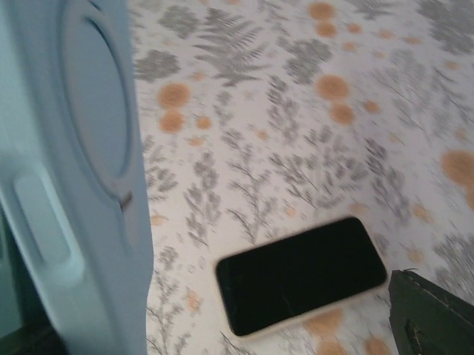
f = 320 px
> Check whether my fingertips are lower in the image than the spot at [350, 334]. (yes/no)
No.
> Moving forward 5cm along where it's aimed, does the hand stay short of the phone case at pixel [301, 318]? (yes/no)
Yes.
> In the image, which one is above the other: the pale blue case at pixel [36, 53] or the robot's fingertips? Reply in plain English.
The pale blue case at pixel [36, 53] appears above the robot's fingertips in the image.
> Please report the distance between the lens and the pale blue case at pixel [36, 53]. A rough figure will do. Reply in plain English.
Roughly 6cm from the viewpoint.
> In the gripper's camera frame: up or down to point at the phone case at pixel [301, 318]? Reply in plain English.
Looks like down.
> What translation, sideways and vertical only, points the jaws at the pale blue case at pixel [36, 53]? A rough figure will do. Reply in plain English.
Adjust 4cm left and 7cm up.
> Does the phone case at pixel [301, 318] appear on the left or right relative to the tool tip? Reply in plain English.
The phone case at pixel [301, 318]? right.
